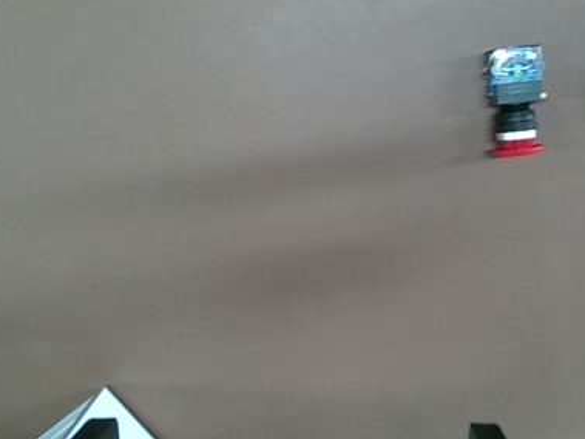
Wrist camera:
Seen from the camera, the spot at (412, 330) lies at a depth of 19.4 inches.
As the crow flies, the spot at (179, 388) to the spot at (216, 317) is 3.0 inches.
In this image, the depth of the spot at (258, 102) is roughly 18.0 inches.
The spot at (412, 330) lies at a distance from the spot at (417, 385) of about 2.1 inches.
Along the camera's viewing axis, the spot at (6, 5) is 17.8 inches out.
